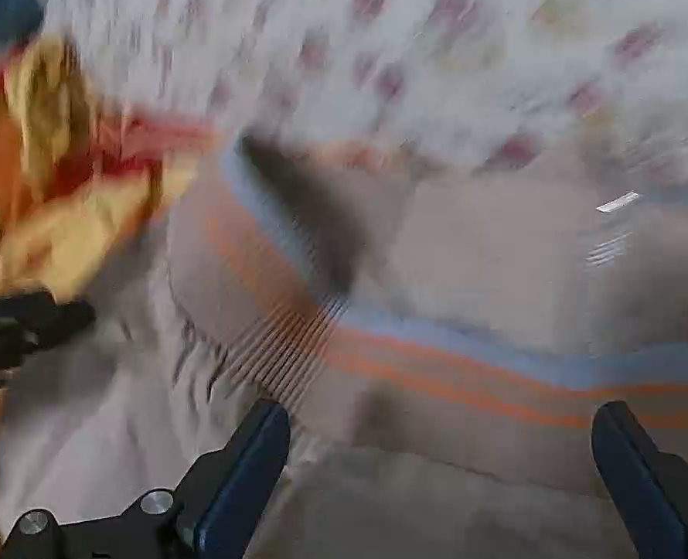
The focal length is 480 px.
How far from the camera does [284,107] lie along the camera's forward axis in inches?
13.38

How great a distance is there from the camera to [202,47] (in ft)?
1.23

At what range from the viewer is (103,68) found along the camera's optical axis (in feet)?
1.61

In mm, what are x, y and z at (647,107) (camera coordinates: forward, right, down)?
(190, 147, -88)

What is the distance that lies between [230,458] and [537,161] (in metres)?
0.22

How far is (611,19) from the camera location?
0.612ft

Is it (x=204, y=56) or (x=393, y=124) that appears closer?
(x=393, y=124)

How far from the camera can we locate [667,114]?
0.18 metres

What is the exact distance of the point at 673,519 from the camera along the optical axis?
6.0cm

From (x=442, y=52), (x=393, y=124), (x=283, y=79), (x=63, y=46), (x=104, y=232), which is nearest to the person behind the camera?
(x=442, y=52)

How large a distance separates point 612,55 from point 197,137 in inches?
14.26

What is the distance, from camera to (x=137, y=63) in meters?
0.44

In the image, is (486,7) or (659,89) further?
(486,7)

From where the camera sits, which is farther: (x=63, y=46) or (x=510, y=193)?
(x=63, y=46)

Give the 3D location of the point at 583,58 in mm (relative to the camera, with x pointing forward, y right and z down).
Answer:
(202, 118, -115)

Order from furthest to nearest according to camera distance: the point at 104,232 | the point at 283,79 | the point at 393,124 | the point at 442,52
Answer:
the point at 104,232 > the point at 283,79 > the point at 393,124 > the point at 442,52

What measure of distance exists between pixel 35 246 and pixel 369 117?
0.35 meters

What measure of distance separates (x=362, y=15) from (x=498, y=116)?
0.370ft

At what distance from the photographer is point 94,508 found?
18.5 centimetres

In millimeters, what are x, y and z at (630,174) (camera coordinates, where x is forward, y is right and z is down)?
(208, 145, -55)

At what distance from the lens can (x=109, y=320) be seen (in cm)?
26.4

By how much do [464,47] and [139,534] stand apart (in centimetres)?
26.5

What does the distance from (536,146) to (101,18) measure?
53.2cm
